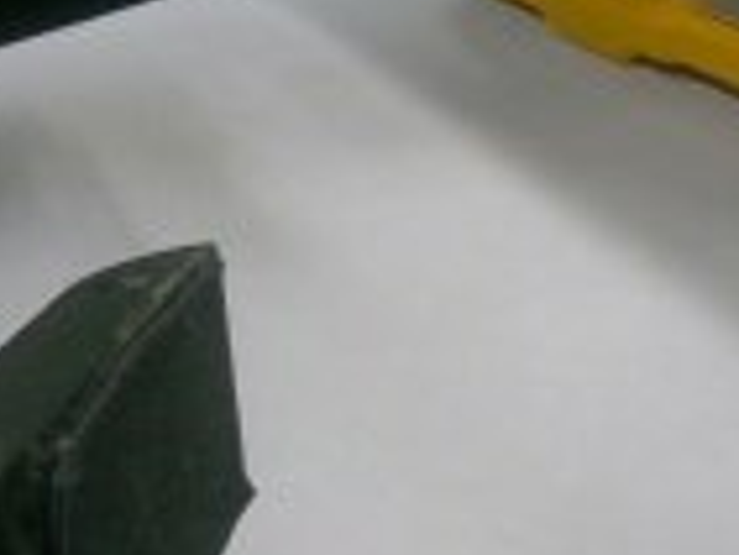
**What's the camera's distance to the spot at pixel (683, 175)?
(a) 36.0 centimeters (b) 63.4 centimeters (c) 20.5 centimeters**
(a)

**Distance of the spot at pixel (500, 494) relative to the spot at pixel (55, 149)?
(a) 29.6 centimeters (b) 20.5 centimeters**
(a)

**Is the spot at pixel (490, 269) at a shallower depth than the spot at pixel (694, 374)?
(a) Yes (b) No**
(b)

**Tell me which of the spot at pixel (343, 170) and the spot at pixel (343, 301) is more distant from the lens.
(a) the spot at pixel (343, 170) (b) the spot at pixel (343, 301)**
(a)

